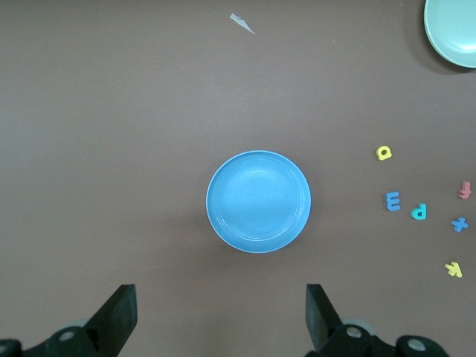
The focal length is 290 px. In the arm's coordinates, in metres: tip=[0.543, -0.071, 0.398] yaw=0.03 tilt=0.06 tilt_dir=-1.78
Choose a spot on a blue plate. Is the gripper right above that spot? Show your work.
Blue plate: at (258, 195)
Where the gripper would land: (237, 184)
Error right in the image: about 0.039 m
Error up in the image: about -0.022 m
Image right, in the arm's axes = (cos(yaw), sin(yaw)) = (cos(0.03), sin(0.03)) = (1.000, 0.030)
Image up, in the arm's axes = (-sin(yaw), cos(yaw)) = (-0.030, 1.000)
Move = error right * image right + error up * image up = 0.039 * (1.000, 0.030) + (-0.022) * (-0.030, 1.000) = (0.040, -0.021) m
New position = tip + move = (0.543, -0.071) + (0.040, -0.021) = (0.583, -0.092) m
Distance to move = sqrt(0.040^2 + (-0.021)^2) = 0.045 m
Lined up (within 0.02 m)? 0.045 >= 0.02, so no
